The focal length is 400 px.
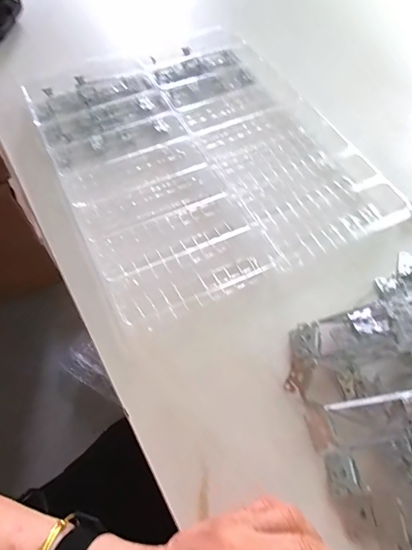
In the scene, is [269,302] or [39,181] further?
[39,181]

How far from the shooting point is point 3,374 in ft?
4.12

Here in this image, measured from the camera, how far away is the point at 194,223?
17.68 inches

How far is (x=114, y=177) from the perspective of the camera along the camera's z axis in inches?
19.23

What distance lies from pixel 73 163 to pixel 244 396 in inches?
13.75

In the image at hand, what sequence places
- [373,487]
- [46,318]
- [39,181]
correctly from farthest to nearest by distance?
[46,318]
[39,181]
[373,487]

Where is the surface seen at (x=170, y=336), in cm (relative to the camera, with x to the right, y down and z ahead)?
(-3.3, 5.8, 37.7)

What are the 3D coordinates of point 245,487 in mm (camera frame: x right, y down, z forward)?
(33, 179, 334)

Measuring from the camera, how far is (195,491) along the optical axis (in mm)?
326

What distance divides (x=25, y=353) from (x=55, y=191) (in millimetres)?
971

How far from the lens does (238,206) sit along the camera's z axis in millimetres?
461

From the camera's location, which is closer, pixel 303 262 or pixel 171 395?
pixel 171 395

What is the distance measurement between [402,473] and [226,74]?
0.53 m

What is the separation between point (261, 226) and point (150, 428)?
9.46 inches

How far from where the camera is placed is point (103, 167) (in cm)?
47.3

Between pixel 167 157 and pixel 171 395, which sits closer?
pixel 171 395

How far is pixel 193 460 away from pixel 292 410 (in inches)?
3.83

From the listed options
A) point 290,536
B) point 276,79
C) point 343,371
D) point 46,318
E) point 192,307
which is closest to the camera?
point 290,536

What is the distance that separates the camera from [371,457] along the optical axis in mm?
319

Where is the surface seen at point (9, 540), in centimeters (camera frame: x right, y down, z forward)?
(-13.6, 18.3, 27.1)

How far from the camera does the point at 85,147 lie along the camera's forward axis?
0.49 metres

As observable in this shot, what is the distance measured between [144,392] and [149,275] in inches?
4.61

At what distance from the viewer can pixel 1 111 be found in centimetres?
68.1
